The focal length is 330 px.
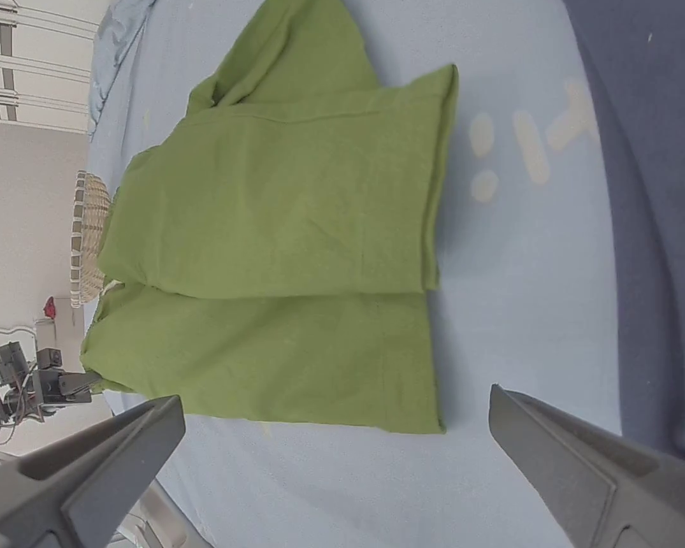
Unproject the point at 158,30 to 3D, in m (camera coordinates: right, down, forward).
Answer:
(-0.312, -0.407, 0.421)

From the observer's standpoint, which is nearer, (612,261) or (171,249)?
(612,261)

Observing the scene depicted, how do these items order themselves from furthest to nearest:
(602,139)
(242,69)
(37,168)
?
(37,168)
(242,69)
(602,139)

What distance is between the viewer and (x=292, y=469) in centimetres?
19.0

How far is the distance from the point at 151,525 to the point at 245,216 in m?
0.54

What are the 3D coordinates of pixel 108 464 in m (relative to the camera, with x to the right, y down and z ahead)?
(-0.047, 0.040, 0.054)

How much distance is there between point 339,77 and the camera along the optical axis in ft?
0.46

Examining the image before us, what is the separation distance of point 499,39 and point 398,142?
0.06 metres

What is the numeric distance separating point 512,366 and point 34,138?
295.9 cm

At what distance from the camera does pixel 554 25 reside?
0.08 metres

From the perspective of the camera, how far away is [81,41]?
3.432 ft

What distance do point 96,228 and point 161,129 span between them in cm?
26.3

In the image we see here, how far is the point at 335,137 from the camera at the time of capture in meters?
0.13

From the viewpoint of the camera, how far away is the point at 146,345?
0.25 meters

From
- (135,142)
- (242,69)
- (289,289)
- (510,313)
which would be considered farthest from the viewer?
(135,142)

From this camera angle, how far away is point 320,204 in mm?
122

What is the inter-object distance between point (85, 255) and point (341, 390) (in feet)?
1.83

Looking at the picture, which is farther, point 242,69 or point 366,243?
point 242,69

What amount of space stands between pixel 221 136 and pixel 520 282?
0.563 feet

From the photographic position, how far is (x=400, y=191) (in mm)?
106

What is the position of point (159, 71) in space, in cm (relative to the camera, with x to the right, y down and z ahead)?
(-27.0, -29.4, 39.0)

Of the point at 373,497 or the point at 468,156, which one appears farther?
the point at 373,497

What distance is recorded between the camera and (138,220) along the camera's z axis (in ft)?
0.80
